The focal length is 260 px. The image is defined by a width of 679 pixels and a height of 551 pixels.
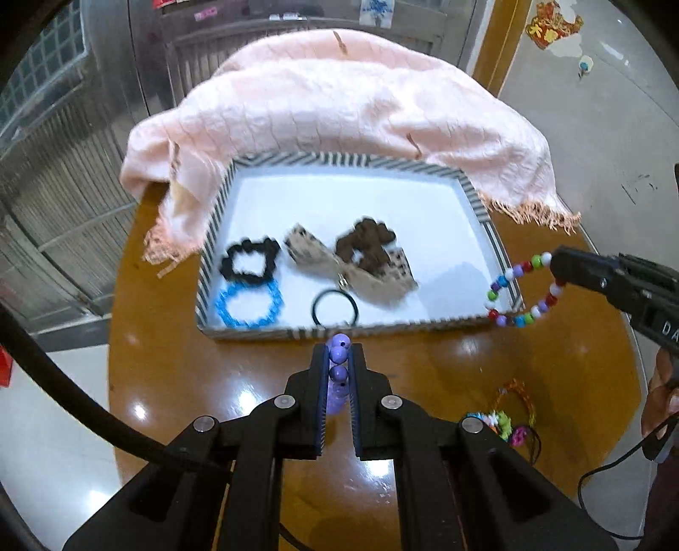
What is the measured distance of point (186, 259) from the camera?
262 mm

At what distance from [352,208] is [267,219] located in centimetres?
10.3

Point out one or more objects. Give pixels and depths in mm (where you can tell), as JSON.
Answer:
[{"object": "multicoloured bead bracelet", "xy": [520, 292]}, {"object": "striped tray", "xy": [479, 198]}, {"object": "purple bead bracelet", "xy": [338, 360]}, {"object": "wooden table", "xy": [424, 381], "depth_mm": 225}, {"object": "black hair tie", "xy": [335, 305]}]

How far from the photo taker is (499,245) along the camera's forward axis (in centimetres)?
27.4

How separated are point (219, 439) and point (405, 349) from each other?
20.3cm

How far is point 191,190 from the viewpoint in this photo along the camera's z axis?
0.251m

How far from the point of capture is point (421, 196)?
339mm

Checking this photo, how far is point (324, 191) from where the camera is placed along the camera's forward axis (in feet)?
1.048

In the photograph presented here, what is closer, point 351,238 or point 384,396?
point 384,396

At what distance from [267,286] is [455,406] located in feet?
0.712

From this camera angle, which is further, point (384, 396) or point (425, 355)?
point (425, 355)

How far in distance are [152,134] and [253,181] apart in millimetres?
158

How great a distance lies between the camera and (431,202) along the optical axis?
13.23 inches

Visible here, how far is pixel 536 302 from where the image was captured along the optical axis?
28.4 cm

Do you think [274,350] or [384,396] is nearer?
[384,396]

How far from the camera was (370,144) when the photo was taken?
1.035ft

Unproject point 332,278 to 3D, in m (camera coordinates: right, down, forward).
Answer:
(-0.008, -0.007, 0.262)

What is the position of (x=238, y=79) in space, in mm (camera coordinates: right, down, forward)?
(-146, -294, 266)
